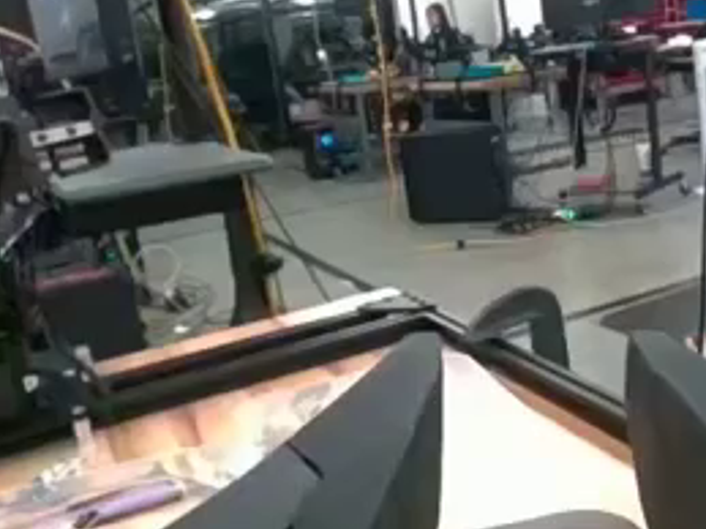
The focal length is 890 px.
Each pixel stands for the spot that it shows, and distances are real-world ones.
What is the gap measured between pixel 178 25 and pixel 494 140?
11.047ft

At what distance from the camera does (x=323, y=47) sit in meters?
5.64

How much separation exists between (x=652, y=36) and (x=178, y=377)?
14.037ft

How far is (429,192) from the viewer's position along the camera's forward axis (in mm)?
4932

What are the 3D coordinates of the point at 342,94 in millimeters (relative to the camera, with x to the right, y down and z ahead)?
(-56, -1081, 5603)

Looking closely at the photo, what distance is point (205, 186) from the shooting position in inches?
47.19

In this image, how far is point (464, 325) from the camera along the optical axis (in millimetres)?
794

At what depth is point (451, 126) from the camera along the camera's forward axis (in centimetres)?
476.2

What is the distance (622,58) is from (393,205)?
1.59m

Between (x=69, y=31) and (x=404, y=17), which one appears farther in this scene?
(x=404, y=17)

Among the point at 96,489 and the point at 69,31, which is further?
the point at 69,31

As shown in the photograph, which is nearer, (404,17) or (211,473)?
(211,473)

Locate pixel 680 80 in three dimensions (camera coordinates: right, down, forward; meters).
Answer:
(1.984, -1.115, 5.119)

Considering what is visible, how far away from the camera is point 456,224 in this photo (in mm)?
4792

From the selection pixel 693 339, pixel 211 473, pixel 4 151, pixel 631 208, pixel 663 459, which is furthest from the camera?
pixel 631 208

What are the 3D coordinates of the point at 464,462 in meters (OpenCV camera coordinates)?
(0.076, 0.131, 0.592)

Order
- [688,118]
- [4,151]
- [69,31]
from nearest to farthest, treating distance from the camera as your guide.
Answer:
[4,151] < [69,31] < [688,118]

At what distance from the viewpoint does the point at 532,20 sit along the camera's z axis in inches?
210.44

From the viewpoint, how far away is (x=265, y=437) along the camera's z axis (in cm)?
68.7

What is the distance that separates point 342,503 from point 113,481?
617 mm

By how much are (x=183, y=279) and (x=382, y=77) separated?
1.98 meters

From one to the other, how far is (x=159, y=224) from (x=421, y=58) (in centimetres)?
443.0

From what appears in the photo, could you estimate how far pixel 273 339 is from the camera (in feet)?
2.84
